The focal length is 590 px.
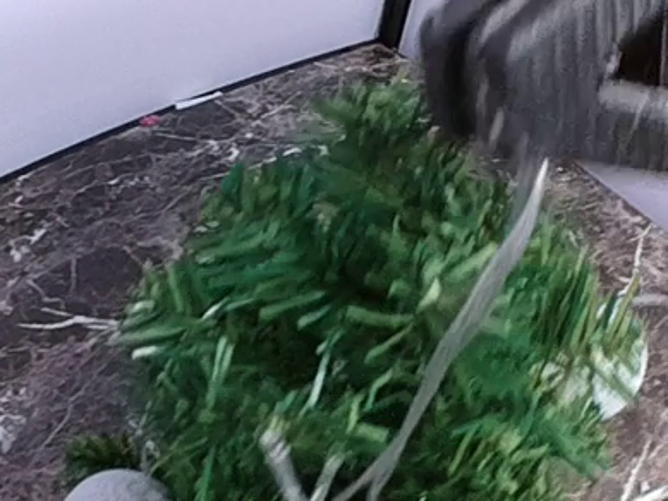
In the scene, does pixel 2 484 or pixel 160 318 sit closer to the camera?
pixel 160 318

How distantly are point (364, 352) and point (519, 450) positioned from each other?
0.049 meters

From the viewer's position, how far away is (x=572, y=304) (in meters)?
0.137

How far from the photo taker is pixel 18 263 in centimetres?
44.5

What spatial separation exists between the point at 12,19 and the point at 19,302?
261 mm

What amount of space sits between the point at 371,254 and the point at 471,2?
7.6cm

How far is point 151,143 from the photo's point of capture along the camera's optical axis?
23.20 inches

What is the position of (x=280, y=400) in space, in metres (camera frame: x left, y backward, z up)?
(0.012, -0.132, -0.034)

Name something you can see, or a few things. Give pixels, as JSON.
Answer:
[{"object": "pale cord", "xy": [457, 328]}]

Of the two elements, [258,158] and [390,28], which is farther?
[390,28]

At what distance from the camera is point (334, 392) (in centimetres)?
13.7

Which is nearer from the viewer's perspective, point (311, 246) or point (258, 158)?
point (311, 246)

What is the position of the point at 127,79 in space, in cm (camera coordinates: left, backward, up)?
(22.2, -60.3, 19.1)

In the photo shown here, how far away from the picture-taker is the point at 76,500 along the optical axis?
0.186m

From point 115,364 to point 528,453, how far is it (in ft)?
1.097

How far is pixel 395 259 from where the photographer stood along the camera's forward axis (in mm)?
123

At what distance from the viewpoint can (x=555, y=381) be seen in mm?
137

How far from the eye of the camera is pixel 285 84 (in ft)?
2.354
